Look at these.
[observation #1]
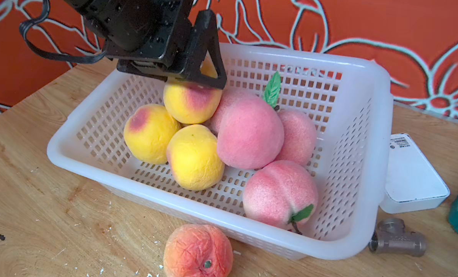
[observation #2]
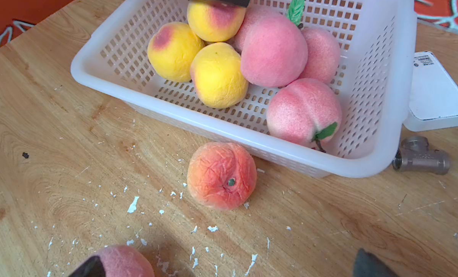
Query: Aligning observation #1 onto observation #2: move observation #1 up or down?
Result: up
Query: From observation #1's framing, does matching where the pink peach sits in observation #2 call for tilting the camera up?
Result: no
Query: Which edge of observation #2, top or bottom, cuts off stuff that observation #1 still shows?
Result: top
